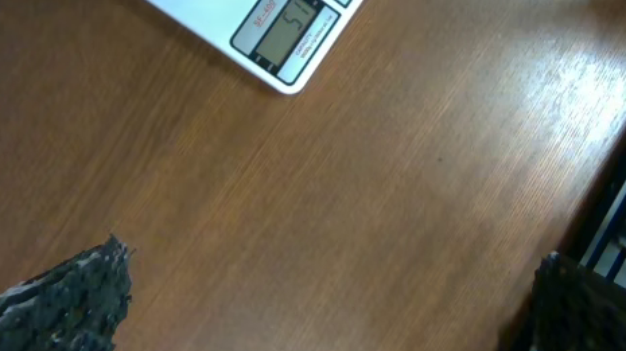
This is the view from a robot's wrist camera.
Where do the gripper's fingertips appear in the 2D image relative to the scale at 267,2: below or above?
Below
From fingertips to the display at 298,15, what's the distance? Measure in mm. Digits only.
256
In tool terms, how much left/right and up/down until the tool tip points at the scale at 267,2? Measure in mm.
52 left / 9 up
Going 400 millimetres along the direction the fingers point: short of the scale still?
No
